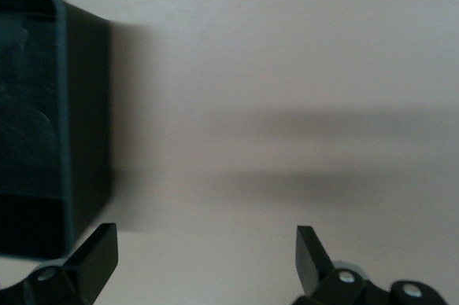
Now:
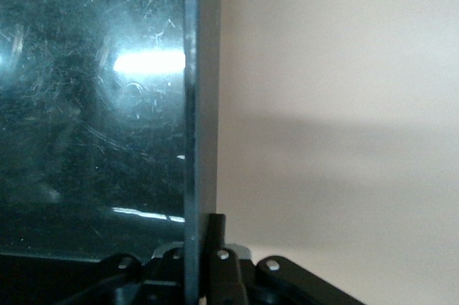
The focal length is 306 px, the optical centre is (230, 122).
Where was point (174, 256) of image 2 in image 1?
on the gripper
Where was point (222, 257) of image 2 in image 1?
on the gripper
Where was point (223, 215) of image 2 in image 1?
on the gripper
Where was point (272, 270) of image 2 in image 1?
on the gripper
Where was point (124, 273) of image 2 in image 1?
on the gripper
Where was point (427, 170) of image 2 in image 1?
out of view
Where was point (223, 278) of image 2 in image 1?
on the gripper
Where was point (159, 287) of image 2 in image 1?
on the gripper
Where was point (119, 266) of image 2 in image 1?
on the gripper
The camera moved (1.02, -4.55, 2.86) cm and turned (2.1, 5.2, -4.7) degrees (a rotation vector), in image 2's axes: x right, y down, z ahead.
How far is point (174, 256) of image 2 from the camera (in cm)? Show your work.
Match in image 1: it moves with the camera, so can't triangulate
Depth by eye ≈ 11.6 cm
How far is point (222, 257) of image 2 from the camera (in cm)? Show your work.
Match in image 1: it moves with the camera, so can't triangulate
Depth by eye ≈ 11.5 cm
